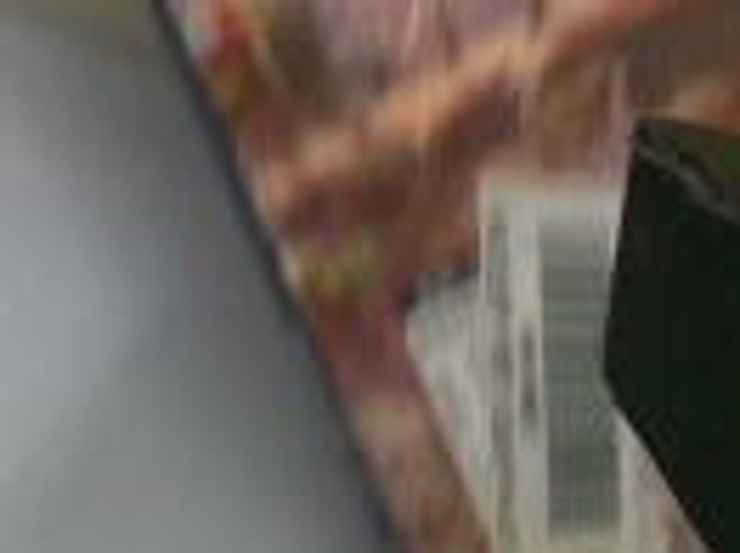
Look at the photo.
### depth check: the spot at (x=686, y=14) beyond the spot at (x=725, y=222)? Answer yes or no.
yes

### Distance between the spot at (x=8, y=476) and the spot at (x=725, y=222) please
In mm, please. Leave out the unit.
87

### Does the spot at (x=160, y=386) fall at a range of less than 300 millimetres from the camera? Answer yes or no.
yes

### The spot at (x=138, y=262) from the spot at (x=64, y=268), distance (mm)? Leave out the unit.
10

